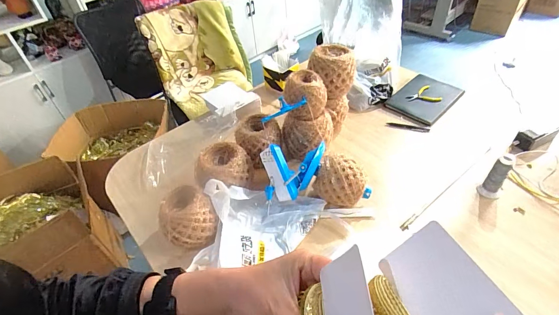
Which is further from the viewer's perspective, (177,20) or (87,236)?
(177,20)

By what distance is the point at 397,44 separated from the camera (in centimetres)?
226.4

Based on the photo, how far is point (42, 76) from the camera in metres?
2.039

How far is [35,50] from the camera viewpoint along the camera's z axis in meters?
2.012

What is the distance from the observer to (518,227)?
78.7cm

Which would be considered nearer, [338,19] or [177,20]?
[177,20]

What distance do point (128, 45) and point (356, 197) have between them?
198.0cm

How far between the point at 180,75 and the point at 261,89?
0.867 meters

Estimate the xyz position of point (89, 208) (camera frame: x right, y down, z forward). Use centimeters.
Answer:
(-83.4, 22.2, 141.4)

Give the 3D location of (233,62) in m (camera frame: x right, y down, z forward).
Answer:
(-0.296, -0.606, 2.052)

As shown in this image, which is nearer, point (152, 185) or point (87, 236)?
point (152, 185)

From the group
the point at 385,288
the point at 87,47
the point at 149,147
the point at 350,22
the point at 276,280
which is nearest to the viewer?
the point at 385,288

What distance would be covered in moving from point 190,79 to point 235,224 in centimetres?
141.2

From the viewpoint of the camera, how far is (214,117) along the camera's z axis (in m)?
1.138

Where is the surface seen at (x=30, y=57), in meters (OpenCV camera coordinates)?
(-1.560, -0.624, 2.020)

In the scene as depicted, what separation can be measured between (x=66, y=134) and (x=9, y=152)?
0.516m

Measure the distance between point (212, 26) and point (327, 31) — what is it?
3.024ft

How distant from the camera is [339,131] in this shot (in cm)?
107.8

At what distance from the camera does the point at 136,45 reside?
2.172 metres

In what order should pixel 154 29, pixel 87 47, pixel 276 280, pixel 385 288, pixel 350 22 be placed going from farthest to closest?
pixel 350 22
pixel 87 47
pixel 154 29
pixel 276 280
pixel 385 288

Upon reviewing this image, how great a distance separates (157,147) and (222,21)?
3.662ft

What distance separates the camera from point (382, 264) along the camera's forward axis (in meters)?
0.244

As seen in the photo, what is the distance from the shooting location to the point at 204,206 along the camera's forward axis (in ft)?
2.569
